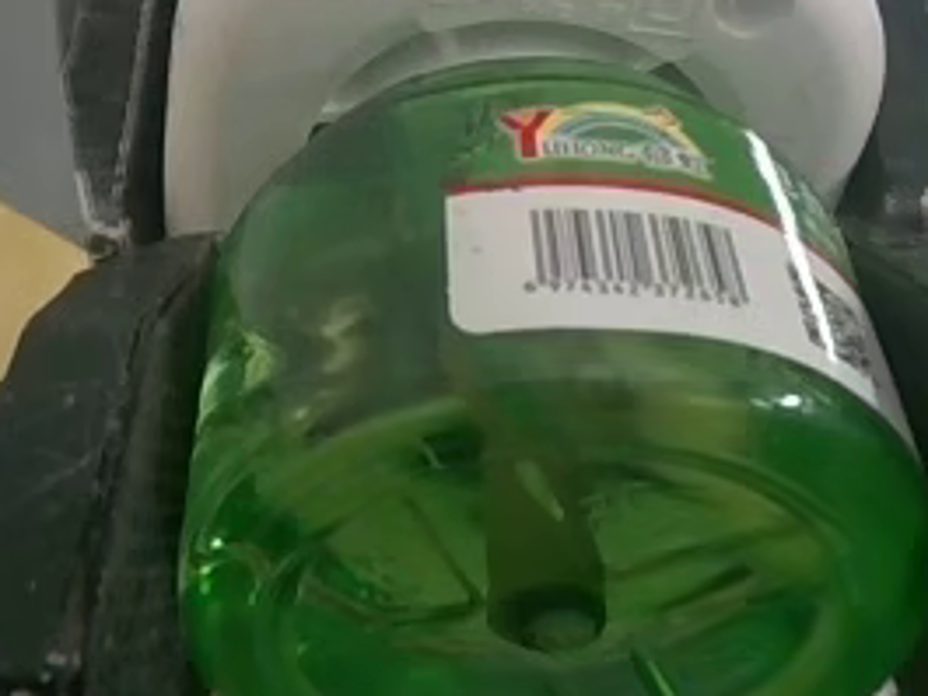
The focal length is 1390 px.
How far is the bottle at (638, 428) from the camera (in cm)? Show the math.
Actual size ≈ 3.8 cm
Opposite edges: (197, 428), (908, 428)
Size in the image = 908 - 197 = 711 px
Depth = focal length · actual size / size in the image = 1390 · 3.8 / 711 = 7.4 cm
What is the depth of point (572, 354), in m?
0.068
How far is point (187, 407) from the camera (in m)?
0.081
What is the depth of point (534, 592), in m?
0.075
